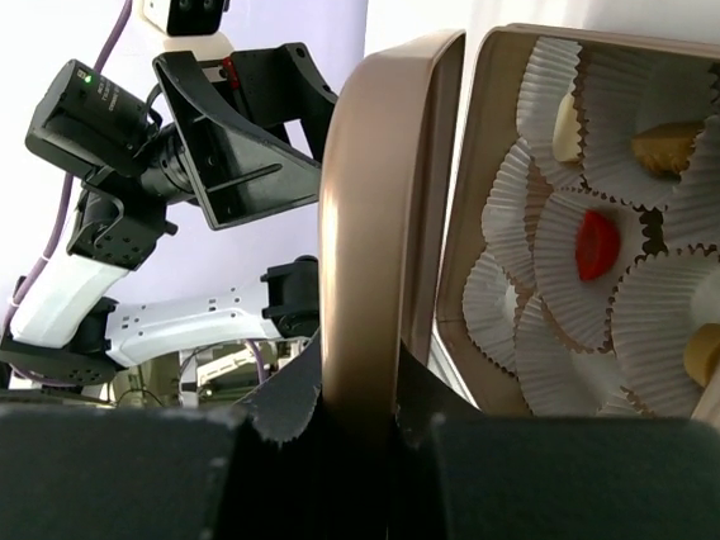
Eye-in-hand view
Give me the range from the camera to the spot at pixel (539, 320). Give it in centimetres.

26.3 centimetres

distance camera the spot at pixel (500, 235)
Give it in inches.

11.5 inches

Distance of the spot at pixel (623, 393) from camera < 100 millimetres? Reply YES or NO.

NO

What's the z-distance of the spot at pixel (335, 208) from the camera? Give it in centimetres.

7.4 centimetres

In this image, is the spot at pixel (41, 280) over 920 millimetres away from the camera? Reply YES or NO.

NO

